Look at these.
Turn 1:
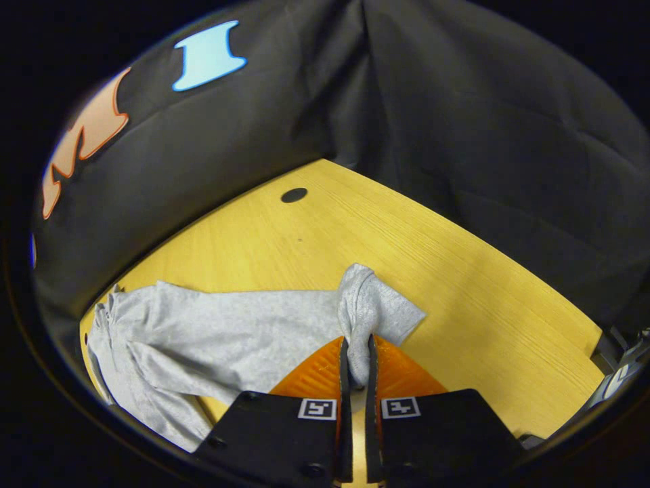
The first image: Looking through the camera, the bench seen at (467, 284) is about 192 millimetres away.
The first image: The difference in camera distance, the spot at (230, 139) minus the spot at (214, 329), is 193 millimetres.
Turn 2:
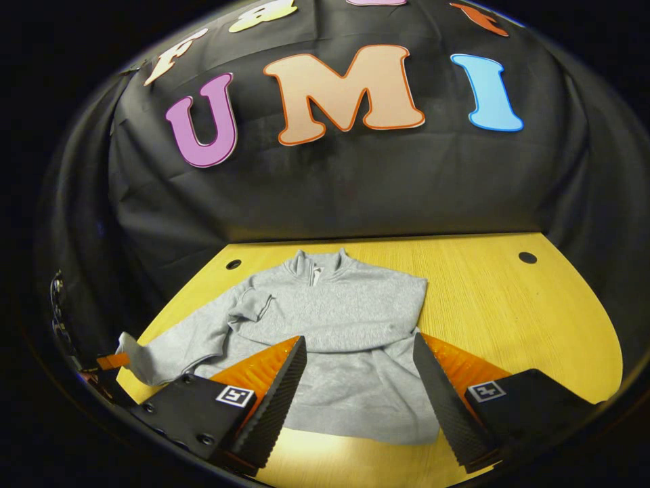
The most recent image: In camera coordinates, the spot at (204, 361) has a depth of 296 millimetres.
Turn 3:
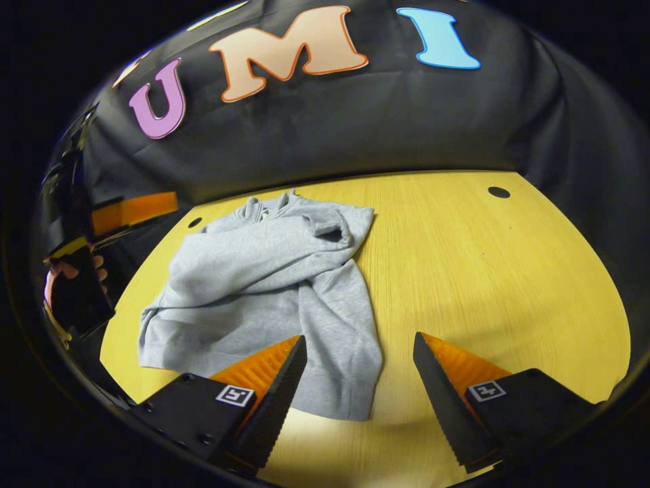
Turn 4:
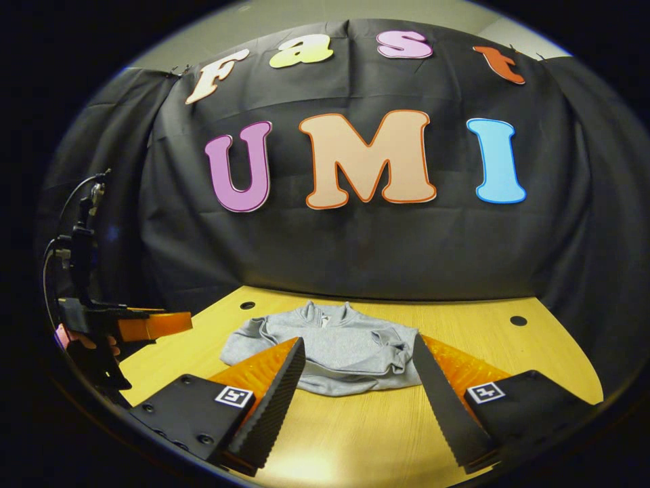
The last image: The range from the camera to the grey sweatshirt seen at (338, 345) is 404 millimetres.
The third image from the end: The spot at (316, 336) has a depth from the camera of 302 millimetres.
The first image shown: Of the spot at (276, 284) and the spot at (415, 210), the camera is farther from the spot at (415, 210).
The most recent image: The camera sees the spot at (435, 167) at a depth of 517 millimetres.
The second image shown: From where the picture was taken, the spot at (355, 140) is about 473 millimetres away.
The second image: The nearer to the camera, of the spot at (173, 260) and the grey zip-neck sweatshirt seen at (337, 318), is the grey zip-neck sweatshirt seen at (337, 318).
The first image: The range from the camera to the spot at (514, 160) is 352 millimetres.
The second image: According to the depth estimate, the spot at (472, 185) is 452 millimetres from the camera.
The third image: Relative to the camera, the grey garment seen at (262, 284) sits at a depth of 278 millimetres.
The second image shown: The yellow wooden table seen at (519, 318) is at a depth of 231 millimetres.
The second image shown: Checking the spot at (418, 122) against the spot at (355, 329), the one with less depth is the spot at (355, 329).
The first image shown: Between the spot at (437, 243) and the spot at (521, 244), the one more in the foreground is the spot at (437, 243).
